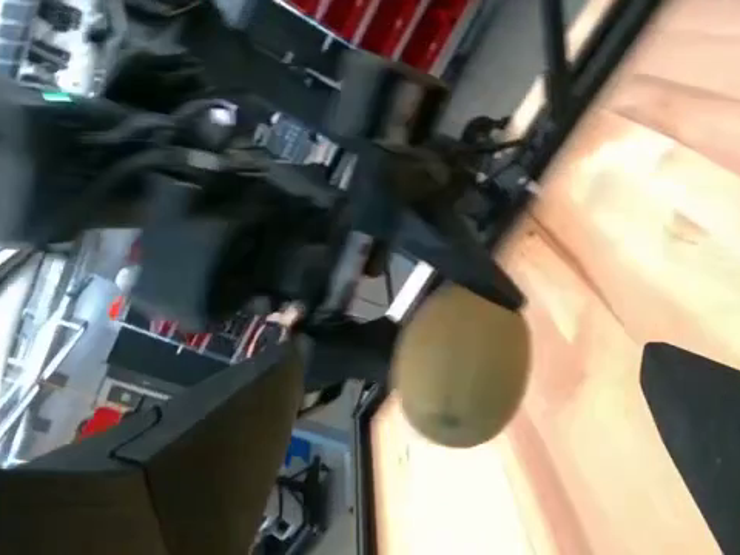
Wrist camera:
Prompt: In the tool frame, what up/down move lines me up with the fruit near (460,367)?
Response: Down 0.038 m.

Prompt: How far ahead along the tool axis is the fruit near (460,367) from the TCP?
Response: 0.068 m.

